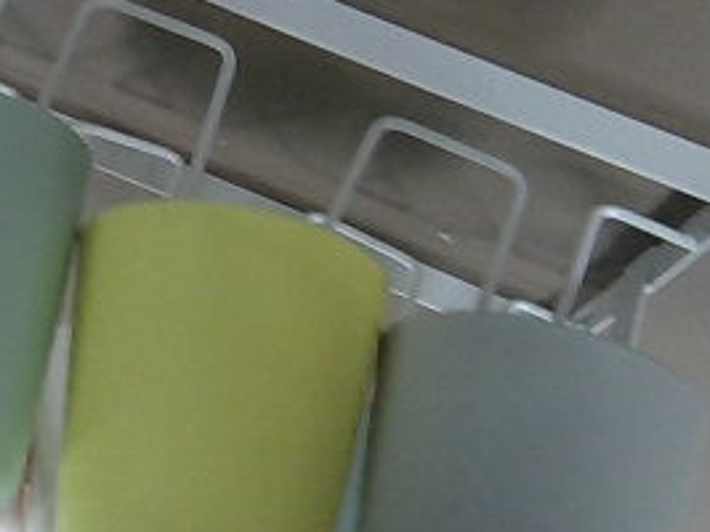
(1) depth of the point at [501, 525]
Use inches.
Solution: About 10.0in from the camera.
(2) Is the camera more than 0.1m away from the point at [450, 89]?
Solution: yes
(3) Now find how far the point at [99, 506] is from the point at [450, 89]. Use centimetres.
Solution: The distance is about 14.0cm.
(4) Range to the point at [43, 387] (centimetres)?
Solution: Looks like 27.1cm.
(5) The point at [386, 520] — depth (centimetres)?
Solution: Somewhere near 26.3cm.
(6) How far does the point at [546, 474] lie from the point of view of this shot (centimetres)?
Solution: The camera is 25.8cm from the point at [546, 474].
